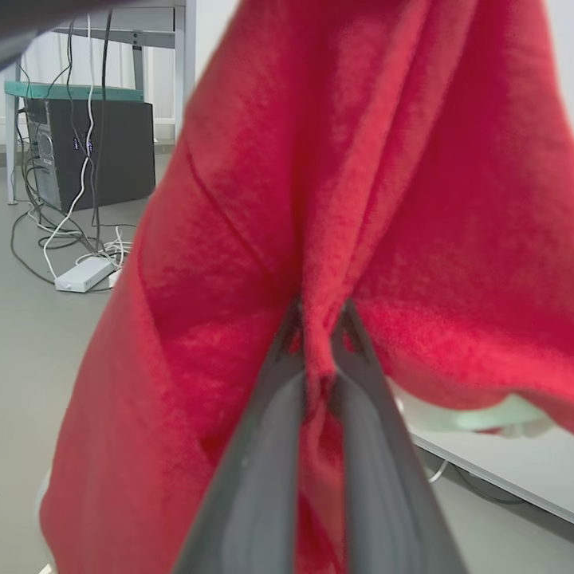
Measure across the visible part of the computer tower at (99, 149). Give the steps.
Real size ≈ 56.7 cm
Edges: (30, 152), (153, 147)
Size in the image = sqrt((153 - 30)^2 + (152 - 147)^2) = 123 px
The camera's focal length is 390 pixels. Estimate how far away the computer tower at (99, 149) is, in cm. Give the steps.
Distance from the camera = focal length * real size / size in the image = 390 * 56.7 / 123 = 179.8 cm
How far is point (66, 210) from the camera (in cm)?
162.5
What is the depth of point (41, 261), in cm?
127.2
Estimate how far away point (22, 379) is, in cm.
80.6
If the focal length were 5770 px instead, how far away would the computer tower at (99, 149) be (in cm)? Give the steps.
Distance from the camera = focal length * real size / size in the image = 5770 * 56.7 / 123 = 2659.8 cm
